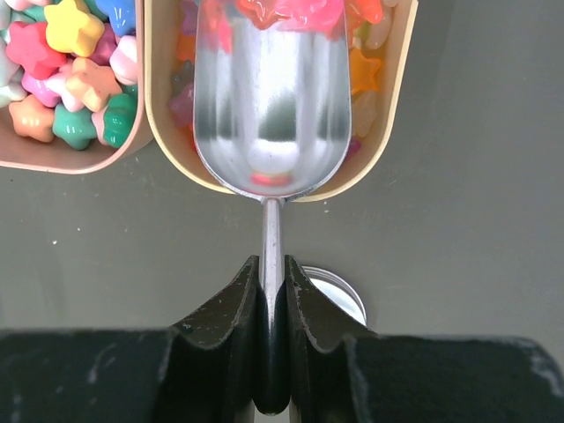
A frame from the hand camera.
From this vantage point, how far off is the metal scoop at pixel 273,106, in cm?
11.7 cm.
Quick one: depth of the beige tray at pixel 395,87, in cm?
13.5 cm.
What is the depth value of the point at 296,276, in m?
0.117 m.
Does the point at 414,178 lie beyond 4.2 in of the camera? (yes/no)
Yes.
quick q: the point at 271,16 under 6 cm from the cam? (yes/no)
No.
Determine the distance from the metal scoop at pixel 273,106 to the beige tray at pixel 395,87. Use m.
0.052 m.
